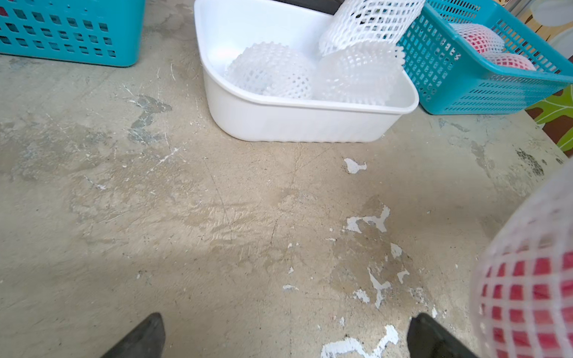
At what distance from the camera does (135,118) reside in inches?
9.27

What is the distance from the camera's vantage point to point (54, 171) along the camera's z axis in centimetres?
18.9

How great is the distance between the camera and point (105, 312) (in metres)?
0.15

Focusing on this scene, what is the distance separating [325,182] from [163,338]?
0.20 meters

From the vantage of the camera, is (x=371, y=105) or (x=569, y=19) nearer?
(x=371, y=105)

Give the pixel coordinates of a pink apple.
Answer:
(571, 314)

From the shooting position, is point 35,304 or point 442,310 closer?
point 35,304

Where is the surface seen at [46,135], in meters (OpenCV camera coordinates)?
(-0.190, -0.032, 0.201)

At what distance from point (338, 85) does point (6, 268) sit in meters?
0.28

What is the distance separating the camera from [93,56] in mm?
240

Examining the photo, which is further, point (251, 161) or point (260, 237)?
point (251, 161)

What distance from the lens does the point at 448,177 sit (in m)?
0.34

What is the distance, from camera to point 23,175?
18.0 centimetres

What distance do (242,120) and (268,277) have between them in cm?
13.0

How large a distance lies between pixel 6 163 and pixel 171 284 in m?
0.14

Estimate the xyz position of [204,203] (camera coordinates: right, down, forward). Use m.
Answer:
(-0.069, 0.020, 0.212)

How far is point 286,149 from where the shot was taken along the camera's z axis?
275mm

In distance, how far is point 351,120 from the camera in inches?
10.30
